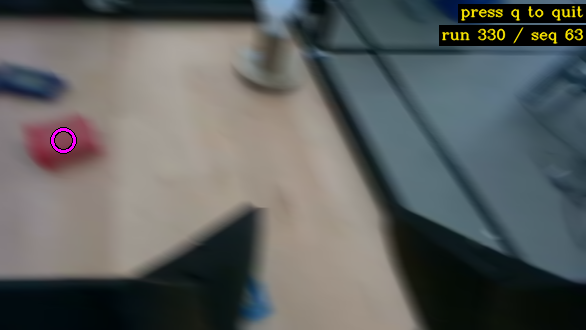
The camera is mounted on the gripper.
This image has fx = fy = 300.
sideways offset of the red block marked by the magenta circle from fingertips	Left by 25.7 cm.
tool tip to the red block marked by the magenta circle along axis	20.5 cm.
